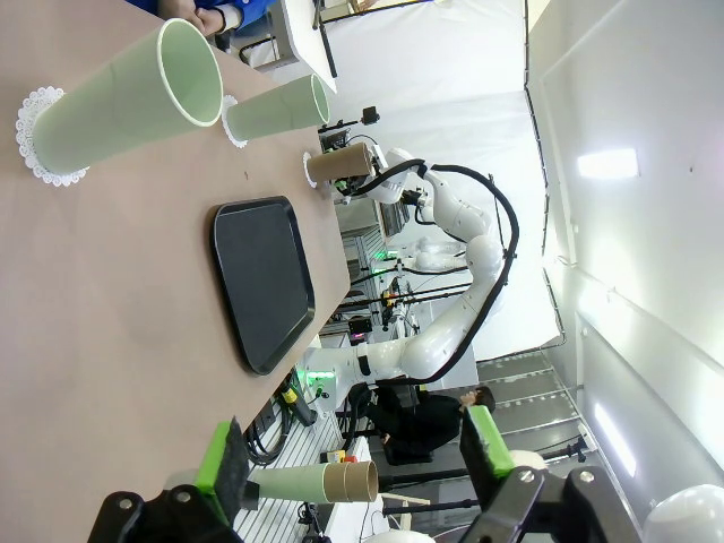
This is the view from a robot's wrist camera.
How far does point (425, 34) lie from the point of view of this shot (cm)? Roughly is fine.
Maybe 286 centimeters.
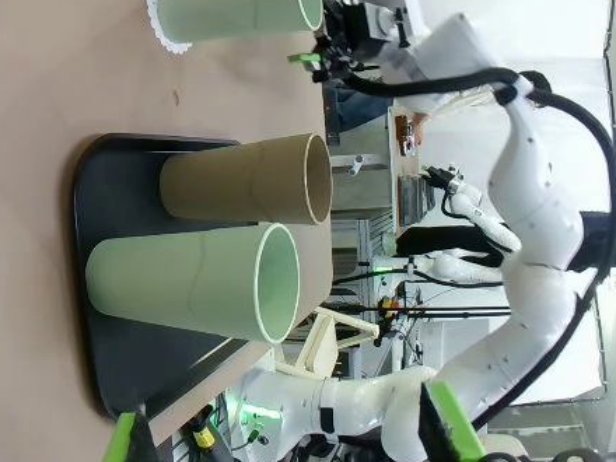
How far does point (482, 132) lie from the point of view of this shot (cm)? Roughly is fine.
Maybe 278 centimeters.
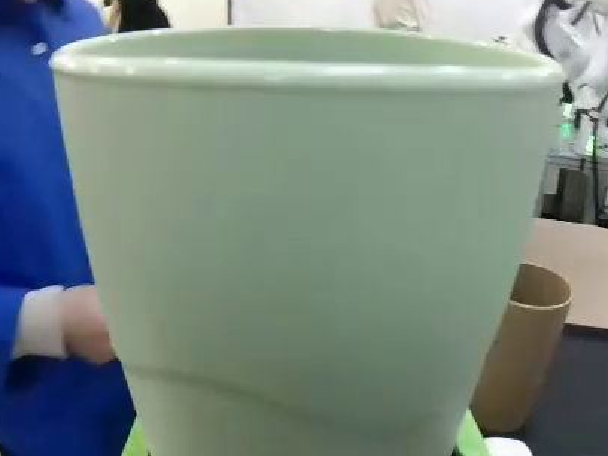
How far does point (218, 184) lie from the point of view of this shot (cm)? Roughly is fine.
Maybe 6 centimeters.
